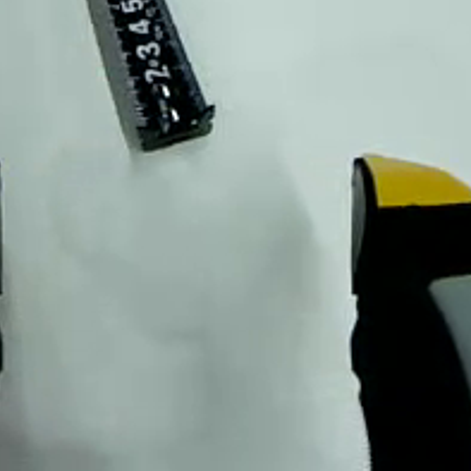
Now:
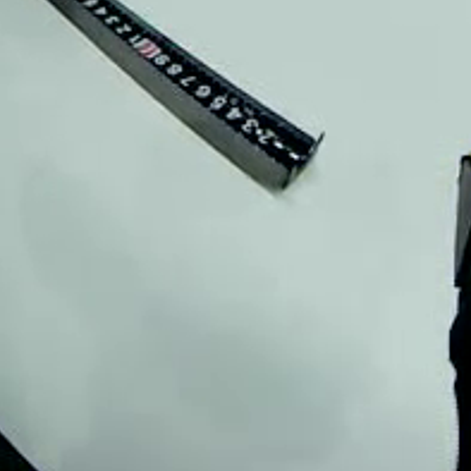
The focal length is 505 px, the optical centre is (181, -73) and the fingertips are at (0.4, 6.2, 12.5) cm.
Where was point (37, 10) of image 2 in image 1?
out of view
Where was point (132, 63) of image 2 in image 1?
out of view
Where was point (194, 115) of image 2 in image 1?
[98, 9]
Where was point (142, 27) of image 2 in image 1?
out of view
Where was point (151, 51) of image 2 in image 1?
out of view
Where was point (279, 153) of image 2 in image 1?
[157, 105]
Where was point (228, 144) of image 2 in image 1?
[111, 63]
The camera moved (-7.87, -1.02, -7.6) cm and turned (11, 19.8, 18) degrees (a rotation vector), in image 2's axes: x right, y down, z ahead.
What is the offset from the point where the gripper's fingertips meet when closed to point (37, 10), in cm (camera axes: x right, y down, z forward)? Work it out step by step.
In image 1: out of view, so can't triangulate
Depth by eye ≈ 29.7 cm
Right of the camera ≈ -8.9 cm
Down from the camera ≈ 5.1 cm
Offset = (right, down, depth) − fingertips = (-8.9, 5.1, 29.7) − (0.4, 6.2, 12.5) = (-9.3, -1.1, 17.2) cm
Between the fingers? no
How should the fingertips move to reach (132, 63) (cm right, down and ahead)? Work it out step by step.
In image 1: out of view, so can't triangulate
Depth by eye ≈ 25.8 cm
Right of the camera ≈ -2.6 cm
Down from the camera ≈ 7.2 cm
Offset = (right, down, depth) − fingertips = (-2.6, 7.2, 25.8) − (0.4, 6.2, 12.5) = (-3.0, 1.0, 13.3) cm
Between the fingers? no
